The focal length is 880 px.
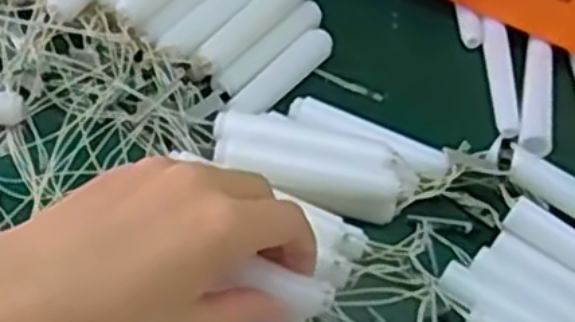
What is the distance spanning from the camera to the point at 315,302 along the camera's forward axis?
0.373m

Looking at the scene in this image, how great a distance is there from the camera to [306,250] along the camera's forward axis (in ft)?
1.161

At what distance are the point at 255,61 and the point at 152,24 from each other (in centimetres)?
6.1

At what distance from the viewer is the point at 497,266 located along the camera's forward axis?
1.383 ft

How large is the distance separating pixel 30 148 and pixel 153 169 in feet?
0.542

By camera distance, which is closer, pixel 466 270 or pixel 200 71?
pixel 466 270

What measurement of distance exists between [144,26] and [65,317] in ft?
0.756

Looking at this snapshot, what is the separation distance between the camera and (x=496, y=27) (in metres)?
0.544

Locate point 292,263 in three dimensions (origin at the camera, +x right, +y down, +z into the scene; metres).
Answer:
(0.002, 0.042, 0.361)

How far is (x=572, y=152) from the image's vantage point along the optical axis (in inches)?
19.39

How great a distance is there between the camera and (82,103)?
470 mm

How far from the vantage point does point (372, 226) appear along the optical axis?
0.440 m

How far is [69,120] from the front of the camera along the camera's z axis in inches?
18.29

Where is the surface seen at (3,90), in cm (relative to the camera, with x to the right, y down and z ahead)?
(-15.3, -3.8, 46.4)

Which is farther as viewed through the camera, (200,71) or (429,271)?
(200,71)

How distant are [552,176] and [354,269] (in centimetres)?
12.2

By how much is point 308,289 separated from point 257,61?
16.8 centimetres

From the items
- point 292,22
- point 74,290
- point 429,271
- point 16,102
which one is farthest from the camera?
point 292,22

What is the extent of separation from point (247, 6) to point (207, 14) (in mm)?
25

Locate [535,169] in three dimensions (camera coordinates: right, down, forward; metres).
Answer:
(0.125, 0.005, 0.461)

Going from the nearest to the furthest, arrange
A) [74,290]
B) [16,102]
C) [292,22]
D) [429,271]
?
1. [74,290]
2. [429,271]
3. [16,102]
4. [292,22]

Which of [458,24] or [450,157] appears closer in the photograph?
[450,157]

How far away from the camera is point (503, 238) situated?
42.9 centimetres
